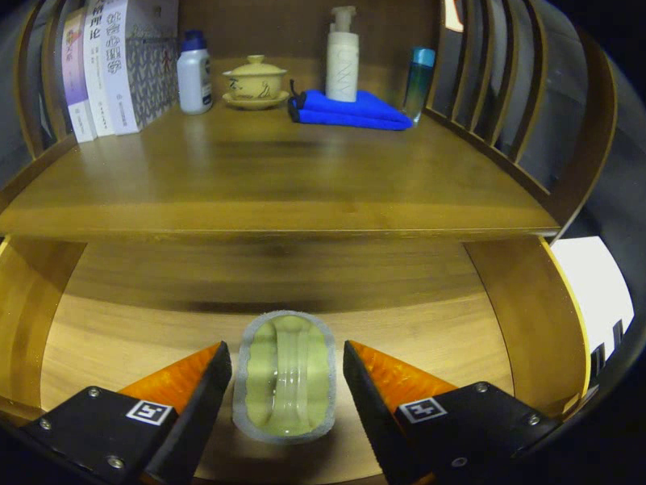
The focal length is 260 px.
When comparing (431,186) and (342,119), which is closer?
(431,186)

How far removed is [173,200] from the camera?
5.54 inches

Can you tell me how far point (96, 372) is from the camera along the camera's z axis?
140 mm

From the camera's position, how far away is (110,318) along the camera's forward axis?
18.0 cm

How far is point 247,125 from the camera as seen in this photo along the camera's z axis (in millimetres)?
247

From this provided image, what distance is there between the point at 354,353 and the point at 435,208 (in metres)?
0.116

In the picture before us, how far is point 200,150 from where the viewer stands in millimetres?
194

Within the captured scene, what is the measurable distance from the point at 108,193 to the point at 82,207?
2.4cm

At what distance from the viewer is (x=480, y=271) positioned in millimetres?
287

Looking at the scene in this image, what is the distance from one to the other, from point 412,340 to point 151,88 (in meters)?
0.440

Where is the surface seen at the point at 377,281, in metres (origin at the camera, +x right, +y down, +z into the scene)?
(0.056, 0.045, 0.265)

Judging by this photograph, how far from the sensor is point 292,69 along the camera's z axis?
1.107 feet

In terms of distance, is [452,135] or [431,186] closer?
[431,186]

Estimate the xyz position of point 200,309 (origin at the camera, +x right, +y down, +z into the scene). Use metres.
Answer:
(-0.108, 0.070, 0.212)

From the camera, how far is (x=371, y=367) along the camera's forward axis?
0.384ft

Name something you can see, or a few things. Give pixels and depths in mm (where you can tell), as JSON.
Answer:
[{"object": "wooden drawer", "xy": [12, 314]}, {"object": "blue cap", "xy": [193, 40]}, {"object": "folded blue cloth", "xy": [348, 110], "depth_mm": 268}, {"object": "saucer", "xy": [255, 104], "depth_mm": 279}, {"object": "teal bottle", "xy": [419, 81], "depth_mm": 298}, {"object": "countertop", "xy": [278, 176], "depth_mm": 173}]

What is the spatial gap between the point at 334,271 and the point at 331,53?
322mm
